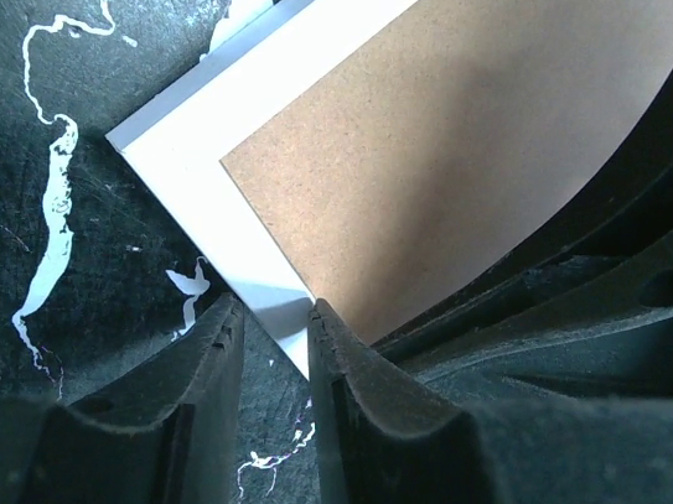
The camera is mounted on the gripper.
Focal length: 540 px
Subtracting the depth of the spot at (x=595, y=233) from that of the spot at (x=290, y=495) gives 69 mm.
Taking depth into account, the spot at (x=505, y=217) and the spot at (x=595, y=233) are 58 mm apart.
For the spot at (x=288, y=327) versus the spot at (x=114, y=342), the deeper object is the spot at (x=288, y=327).
Between the spot at (x=201, y=25) and the spot at (x=505, y=217), the one lying at greater depth is the spot at (x=505, y=217).
The spot at (x=355, y=301) sits 173 mm from the camera.
